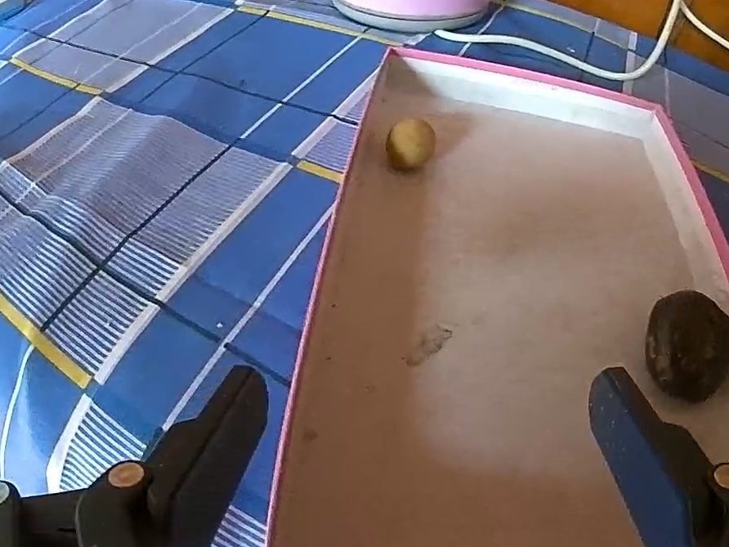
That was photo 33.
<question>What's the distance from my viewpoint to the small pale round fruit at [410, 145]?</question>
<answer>9.7in</answer>
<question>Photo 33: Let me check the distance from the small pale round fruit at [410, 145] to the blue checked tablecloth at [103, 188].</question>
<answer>6.6in</answer>
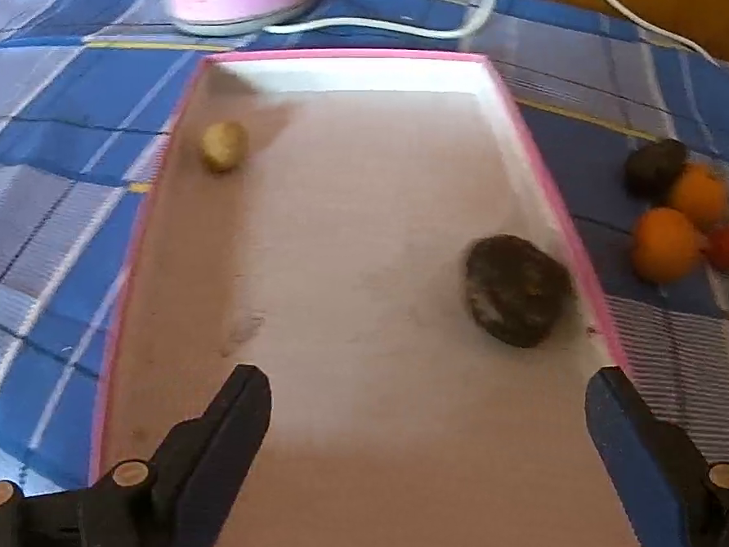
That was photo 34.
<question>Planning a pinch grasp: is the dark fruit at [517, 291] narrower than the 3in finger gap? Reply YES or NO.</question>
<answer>YES</answer>
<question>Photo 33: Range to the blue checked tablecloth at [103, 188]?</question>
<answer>9.0in</answer>
